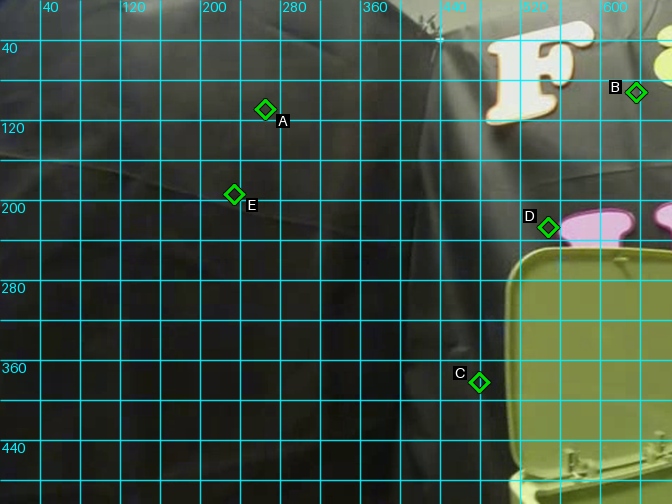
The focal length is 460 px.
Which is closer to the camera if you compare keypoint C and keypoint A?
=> keypoint A
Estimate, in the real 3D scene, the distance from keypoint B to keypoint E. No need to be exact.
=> approximately 750 millimeters
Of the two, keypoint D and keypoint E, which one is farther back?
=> keypoint D
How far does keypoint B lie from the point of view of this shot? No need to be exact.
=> approximately 685 millimeters
